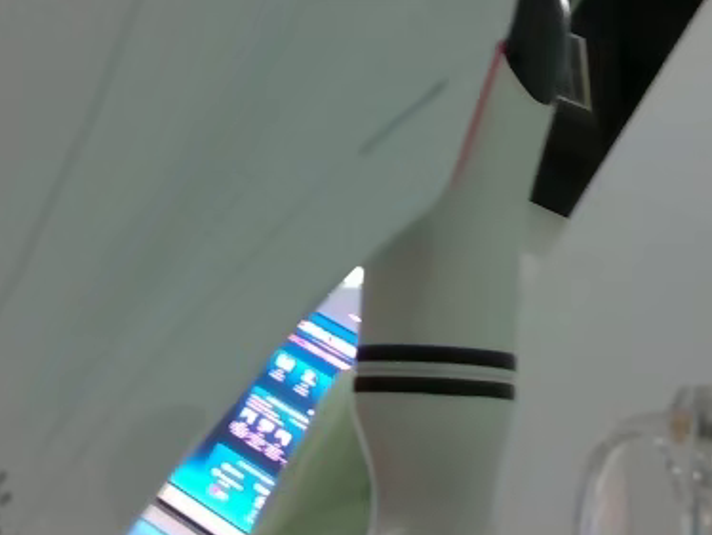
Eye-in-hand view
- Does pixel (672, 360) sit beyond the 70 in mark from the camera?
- no
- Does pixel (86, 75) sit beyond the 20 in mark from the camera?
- no
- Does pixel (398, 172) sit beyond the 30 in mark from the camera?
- no
